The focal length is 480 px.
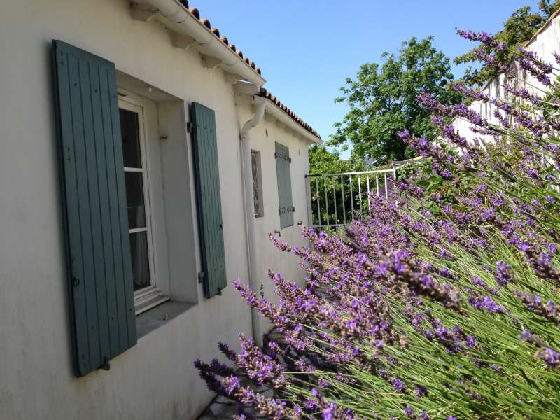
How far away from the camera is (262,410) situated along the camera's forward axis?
1.31m

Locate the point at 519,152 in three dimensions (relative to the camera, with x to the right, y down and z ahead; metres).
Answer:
(2.24, -0.54, 4.50)

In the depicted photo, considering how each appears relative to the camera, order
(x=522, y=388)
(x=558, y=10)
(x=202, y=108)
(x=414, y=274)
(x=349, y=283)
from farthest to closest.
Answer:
1. (x=558, y=10)
2. (x=202, y=108)
3. (x=349, y=283)
4. (x=522, y=388)
5. (x=414, y=274)

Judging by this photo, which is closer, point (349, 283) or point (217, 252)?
point (349, 283)

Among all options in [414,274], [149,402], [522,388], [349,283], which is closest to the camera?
[414,274]

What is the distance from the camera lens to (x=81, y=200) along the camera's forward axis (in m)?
2.38

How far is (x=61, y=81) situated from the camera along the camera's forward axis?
2.29 m

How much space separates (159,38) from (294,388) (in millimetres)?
2773

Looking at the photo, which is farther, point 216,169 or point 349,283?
point 216,169

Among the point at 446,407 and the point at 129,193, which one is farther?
the point at 129,193

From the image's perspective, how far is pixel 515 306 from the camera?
1.51m

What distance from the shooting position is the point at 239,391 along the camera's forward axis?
153 cm

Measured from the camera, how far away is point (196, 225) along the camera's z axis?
3.81 metres

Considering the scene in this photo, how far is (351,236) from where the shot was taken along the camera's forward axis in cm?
372

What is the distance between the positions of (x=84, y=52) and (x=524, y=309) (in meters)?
2.35

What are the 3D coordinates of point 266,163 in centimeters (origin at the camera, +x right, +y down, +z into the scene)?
(-18, -63, 645)

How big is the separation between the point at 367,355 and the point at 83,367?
1.42 m

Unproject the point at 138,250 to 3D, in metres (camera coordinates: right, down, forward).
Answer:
(-1.04, 0.30, 3.53)

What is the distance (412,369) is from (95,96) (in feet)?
6.76

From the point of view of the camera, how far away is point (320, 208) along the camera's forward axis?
474 inches

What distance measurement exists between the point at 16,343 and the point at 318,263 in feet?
4.29

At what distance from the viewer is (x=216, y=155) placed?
432cm

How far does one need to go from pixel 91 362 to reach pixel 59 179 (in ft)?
2.96
